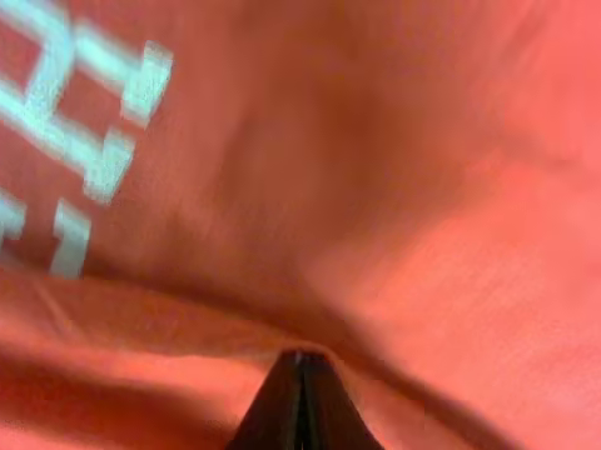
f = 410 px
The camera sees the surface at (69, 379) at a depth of 112 millimeters.
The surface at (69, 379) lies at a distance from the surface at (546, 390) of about 127 millimeters.
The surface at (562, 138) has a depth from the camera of 92 millimeters.
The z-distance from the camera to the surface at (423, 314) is 101 millimeters.
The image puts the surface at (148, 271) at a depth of 104 millimeters.
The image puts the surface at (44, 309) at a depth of 106 millimeters.
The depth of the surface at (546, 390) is 103 millimeters.
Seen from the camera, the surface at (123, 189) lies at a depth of 100 millimeters.
